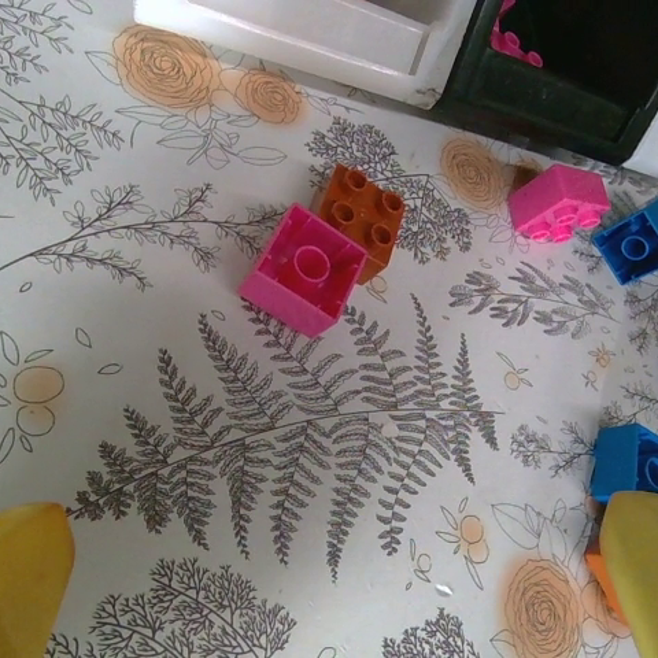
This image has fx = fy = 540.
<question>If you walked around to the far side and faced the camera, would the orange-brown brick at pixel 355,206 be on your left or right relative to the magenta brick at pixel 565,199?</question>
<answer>Right.</answer>
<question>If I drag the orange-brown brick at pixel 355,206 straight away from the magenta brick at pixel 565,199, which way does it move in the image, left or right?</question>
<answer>Left.</answer>
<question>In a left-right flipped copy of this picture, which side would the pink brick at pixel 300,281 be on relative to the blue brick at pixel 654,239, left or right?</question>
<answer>Right.</answer>
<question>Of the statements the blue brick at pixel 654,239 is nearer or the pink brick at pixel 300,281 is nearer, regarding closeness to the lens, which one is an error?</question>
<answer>The blue brick is nearer.</answer>
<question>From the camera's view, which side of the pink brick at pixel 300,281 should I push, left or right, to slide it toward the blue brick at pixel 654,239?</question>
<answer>Left.</answer>
